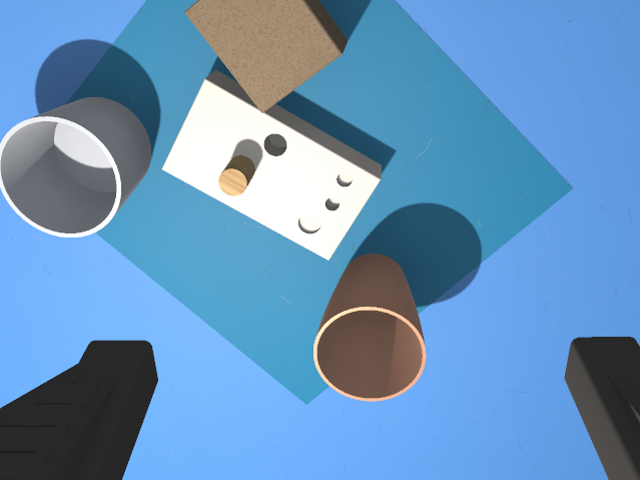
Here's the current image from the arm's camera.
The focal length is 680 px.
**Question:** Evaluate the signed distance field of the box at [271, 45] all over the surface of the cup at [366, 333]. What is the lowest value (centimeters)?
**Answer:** 11.7

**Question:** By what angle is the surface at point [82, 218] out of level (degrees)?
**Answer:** 87

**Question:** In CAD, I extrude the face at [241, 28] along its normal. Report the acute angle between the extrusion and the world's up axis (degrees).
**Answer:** 0

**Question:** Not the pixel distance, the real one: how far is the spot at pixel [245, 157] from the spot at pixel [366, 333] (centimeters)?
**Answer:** 14.5

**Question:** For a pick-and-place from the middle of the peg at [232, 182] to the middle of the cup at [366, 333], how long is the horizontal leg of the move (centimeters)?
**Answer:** 12.4

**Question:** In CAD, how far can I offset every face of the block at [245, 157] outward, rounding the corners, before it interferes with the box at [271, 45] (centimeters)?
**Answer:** 0.5

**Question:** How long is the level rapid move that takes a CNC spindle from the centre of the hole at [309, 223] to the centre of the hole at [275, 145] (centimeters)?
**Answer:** 5.5

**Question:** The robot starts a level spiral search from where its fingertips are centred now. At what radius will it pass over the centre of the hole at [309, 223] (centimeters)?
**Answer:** 12.5

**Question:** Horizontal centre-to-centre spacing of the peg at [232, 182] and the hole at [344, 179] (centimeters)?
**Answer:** 6.4

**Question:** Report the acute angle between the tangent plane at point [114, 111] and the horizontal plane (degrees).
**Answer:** 86

